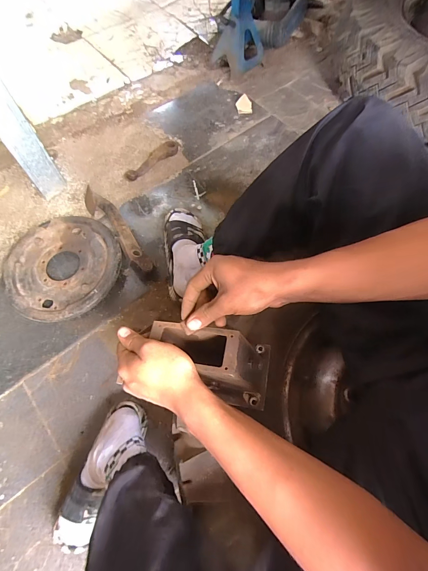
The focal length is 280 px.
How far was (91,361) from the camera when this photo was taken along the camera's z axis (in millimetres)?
649

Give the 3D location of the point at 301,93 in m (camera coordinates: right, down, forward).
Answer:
(0.312, -0.682, 1.033)

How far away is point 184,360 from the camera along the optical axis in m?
0.314

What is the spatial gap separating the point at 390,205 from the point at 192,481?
48.4 cm

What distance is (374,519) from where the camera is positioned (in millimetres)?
229

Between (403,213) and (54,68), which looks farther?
(54,68)

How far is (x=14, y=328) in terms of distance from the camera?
66.5 cm

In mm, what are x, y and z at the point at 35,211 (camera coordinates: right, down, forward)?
(-507, -208, 811)

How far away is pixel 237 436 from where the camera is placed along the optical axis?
0.880ft

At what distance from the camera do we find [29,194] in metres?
0.830

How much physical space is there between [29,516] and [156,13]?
169.2 cm

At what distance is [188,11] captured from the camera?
1.198 meters

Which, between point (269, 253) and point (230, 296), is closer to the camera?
point (230, 296)

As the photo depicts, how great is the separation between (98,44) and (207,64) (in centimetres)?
43.3

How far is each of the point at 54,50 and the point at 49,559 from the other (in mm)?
1521

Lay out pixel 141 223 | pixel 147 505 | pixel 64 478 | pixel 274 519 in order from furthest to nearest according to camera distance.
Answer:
pixel 141 223
pixel 64 478
pixel 147 505
pixel 274 519

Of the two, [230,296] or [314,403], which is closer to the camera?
[230,296]

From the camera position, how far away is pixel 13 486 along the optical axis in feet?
1.765

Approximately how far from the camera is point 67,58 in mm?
1047

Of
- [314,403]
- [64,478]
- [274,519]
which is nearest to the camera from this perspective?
[274,519]

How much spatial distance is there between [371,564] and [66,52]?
1.516 m

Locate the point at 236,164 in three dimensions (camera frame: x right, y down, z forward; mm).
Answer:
(69, -376, 897)

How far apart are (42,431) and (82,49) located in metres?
1.295
